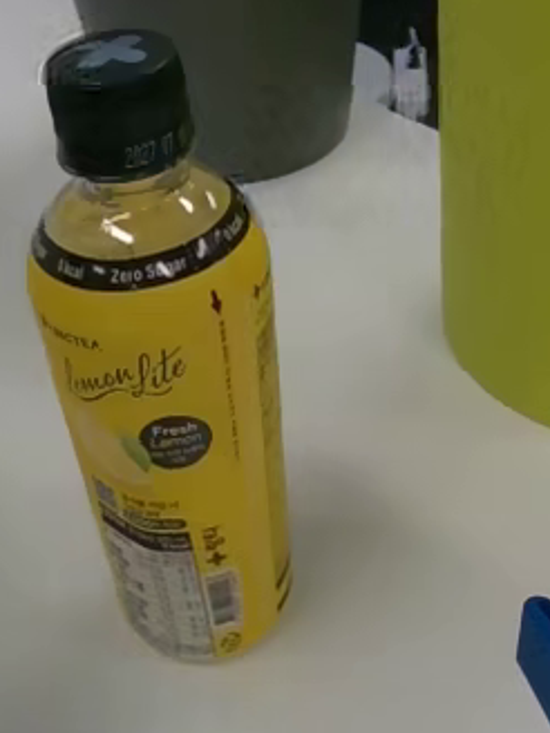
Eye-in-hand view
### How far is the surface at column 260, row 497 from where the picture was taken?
26.3 centimeters

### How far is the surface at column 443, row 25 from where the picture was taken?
33.3 centimeters

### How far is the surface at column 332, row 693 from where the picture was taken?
29.9 centimeters

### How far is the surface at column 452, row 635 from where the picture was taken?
31.5 centimeters

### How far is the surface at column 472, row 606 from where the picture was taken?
32.4 centimeters

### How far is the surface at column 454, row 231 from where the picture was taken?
37.9 centimeters

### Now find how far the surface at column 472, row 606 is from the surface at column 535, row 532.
4.3 centimeters

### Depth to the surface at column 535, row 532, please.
34.6 centimeters

